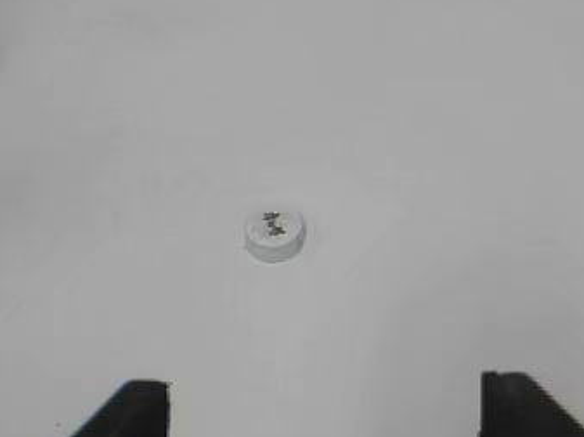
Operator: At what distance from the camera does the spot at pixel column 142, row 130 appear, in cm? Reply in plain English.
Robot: The spot at pixel column 142, row 130 sits 47.9 cm from the camera.
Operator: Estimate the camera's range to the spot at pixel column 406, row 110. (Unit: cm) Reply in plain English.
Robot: Looking through the camera, the spot at pixel column 406, row 110 is about 47.7 cm away.
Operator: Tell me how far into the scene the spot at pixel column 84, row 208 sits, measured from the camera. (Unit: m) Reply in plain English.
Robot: The spot at pixel column 84, row 208 is at a depth of 0.449 m.
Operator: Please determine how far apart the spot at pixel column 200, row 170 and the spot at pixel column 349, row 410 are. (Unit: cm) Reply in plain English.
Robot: The real-world distance between the spot at pixel column 200, row 170 and the spot at pixel column 349, row 410 is approximately 15.9 cm.
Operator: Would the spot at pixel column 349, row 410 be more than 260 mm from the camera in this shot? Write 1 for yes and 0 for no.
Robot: 1
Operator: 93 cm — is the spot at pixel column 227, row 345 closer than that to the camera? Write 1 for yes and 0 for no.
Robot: 1
